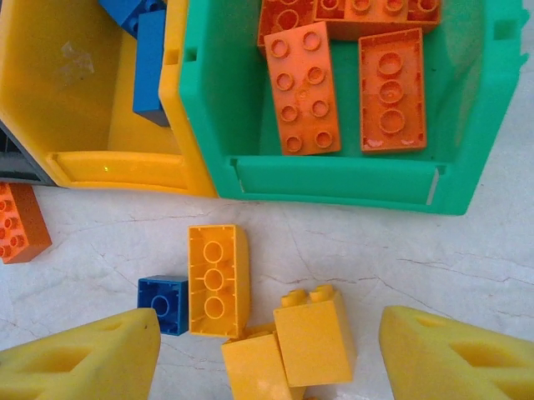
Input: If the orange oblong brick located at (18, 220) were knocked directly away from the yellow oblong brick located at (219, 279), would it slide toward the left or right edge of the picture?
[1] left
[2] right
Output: 1
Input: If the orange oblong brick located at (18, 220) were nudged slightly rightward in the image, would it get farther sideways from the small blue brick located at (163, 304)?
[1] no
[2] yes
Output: 1
